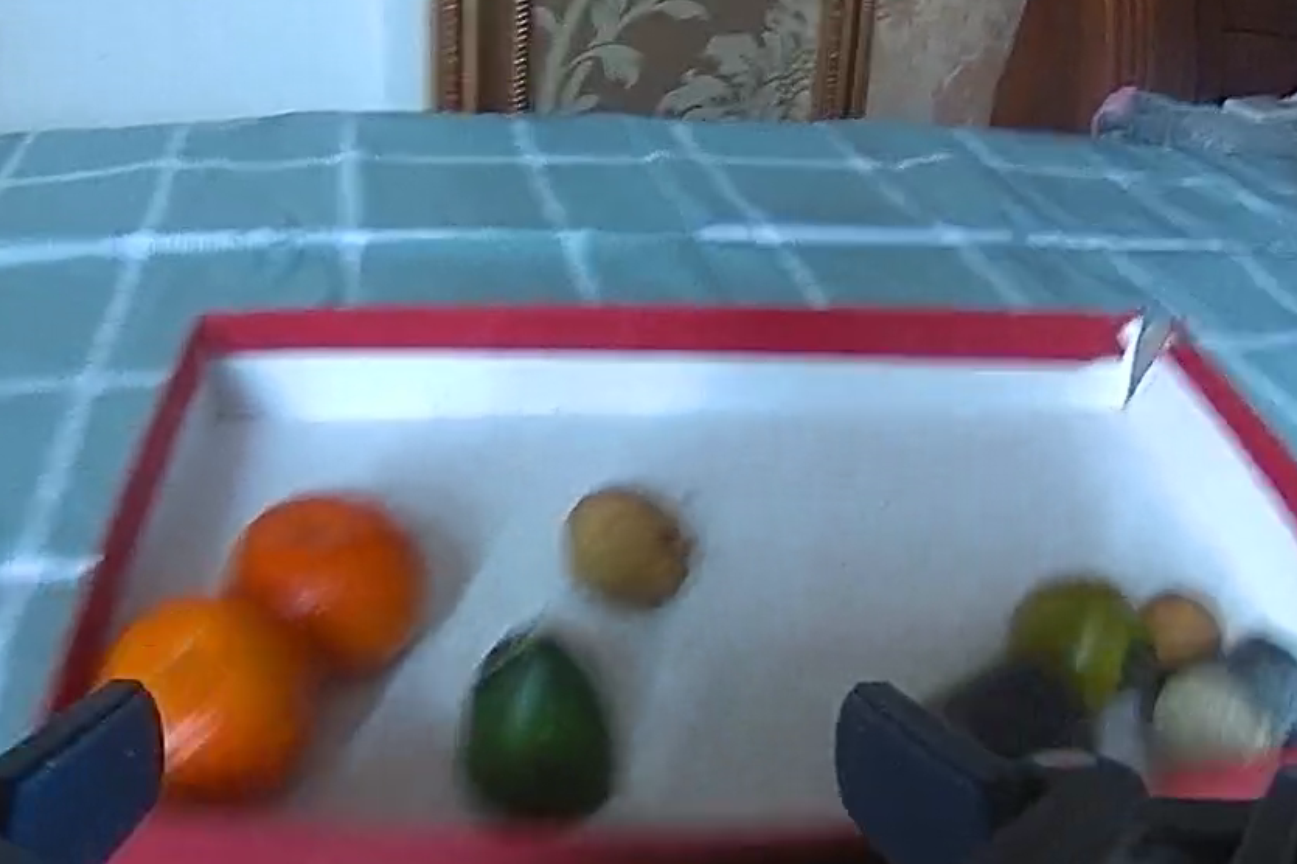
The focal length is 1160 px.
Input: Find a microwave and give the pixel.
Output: I can't answer that: there isn't a microwave in the photo.
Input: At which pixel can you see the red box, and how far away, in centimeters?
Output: column 659, row 328, 35 cm
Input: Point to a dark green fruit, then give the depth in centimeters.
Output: column 538, row 728, 21 cm
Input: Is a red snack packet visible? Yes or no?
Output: No
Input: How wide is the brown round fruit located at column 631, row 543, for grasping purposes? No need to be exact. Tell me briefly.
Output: 3 cm
